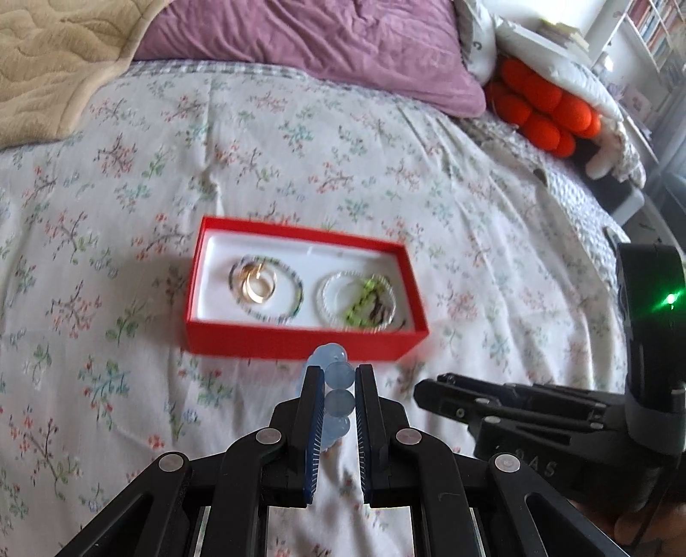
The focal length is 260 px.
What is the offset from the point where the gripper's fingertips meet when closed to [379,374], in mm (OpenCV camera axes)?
(32, 40, 135)

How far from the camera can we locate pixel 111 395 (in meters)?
0.173

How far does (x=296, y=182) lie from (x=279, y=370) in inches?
8.78

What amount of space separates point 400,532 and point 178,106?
1.701 feet

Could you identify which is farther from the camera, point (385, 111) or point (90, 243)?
point (385, 111)

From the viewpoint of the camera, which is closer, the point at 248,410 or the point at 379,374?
the point at 248,410

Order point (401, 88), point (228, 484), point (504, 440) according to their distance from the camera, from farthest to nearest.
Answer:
1. point (401, 88)
2. point (504, 440)
3. point (228, 484)

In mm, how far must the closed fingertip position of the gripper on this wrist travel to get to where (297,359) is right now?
122

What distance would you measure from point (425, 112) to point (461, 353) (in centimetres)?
50.2

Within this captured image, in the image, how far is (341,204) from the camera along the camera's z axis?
0.361 metres

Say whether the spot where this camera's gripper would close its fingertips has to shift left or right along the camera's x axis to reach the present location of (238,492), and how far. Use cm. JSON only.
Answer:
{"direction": "left", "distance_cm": 2.2}

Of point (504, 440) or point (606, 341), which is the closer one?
point (504, 440)

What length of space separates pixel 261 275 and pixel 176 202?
0.140 metres

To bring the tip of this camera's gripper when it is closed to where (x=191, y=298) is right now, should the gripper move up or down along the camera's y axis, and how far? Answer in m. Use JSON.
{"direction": "up", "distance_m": 0.028}

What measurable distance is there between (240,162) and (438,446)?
13.71 inches

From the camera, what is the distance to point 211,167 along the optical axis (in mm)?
318

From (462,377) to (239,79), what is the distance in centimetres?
49.1

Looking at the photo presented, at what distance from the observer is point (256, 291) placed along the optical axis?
0.229 m

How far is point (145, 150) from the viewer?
0.953 ft

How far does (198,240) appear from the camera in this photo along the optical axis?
0.215 metres

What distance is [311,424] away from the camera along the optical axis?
0.083 meters

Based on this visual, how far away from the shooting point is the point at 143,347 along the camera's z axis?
0.202 m

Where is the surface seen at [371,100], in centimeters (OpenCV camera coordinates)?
(4.9, -33.1, 48.4)

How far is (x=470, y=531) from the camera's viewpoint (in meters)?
0.043

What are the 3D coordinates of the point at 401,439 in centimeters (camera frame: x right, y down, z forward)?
(1.5, 4.0, 7.4)

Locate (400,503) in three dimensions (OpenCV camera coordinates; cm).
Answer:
(1.4, 5.3, 6.4)

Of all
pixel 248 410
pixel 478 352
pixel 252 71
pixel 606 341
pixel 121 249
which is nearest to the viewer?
pixel 248 410
